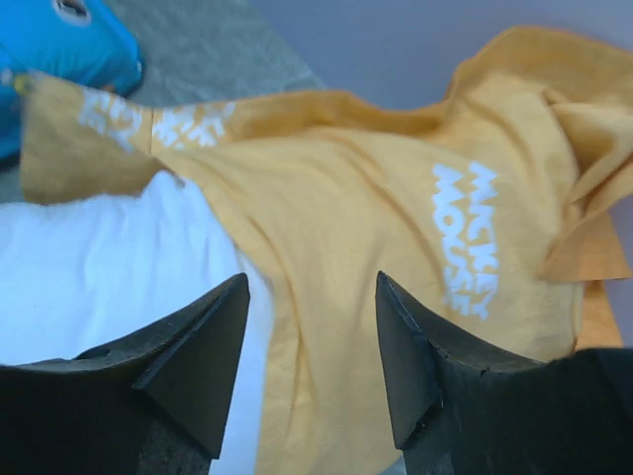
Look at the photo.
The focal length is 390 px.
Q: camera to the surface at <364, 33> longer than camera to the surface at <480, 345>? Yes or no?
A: Yes
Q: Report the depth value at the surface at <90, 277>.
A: 21.5 cm
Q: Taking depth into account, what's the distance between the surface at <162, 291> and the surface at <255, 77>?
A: 41.7 cm
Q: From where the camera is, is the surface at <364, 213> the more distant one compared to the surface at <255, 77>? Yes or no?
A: No
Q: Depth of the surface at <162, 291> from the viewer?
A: 22.0 cm
